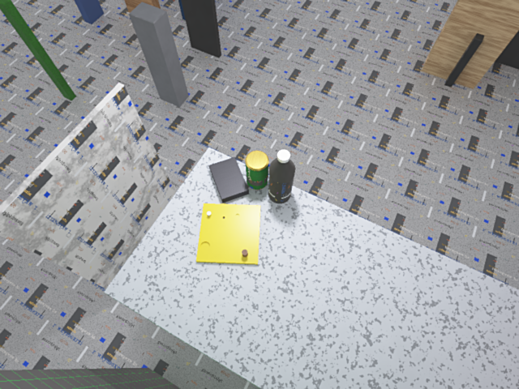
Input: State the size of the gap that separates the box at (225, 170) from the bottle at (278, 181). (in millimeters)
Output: 57
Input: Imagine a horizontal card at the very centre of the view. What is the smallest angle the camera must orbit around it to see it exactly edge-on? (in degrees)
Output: 63
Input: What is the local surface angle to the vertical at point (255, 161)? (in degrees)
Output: 90
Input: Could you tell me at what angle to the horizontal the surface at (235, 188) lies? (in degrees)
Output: 0
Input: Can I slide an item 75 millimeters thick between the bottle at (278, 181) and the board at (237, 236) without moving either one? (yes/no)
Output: No.
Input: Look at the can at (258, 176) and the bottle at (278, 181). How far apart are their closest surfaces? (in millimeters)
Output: 12
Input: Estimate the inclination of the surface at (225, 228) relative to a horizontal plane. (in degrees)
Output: 0
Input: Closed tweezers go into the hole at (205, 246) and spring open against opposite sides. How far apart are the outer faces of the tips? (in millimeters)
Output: 28
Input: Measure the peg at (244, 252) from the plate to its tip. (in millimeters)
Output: 21
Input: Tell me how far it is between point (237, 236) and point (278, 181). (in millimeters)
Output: 201
